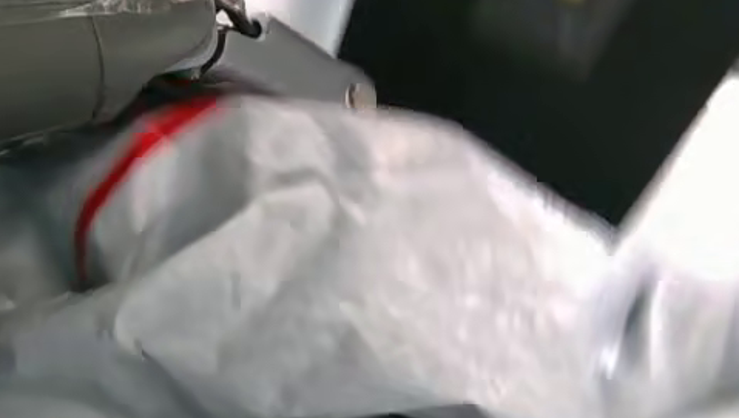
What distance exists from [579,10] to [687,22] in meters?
0.04

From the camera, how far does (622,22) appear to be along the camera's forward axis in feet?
0.84

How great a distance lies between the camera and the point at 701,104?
27.0 cm

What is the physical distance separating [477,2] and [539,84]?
0.04 meters

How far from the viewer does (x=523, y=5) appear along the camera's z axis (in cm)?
25.9

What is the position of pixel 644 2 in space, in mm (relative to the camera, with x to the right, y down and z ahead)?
(97, -73, 251)

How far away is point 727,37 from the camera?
0.830 feet

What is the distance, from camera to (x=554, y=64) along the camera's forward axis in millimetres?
270

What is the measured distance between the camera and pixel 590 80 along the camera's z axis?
0.891ft

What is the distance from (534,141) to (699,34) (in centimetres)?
7.0

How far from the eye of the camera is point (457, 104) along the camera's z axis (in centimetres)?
28.8

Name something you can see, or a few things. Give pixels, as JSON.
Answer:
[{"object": "bag", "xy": [343, 273]}]

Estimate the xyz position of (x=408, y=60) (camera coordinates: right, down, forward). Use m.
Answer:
(0.015, -0.061, 0.281)

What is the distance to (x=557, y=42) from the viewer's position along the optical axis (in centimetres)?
26.5
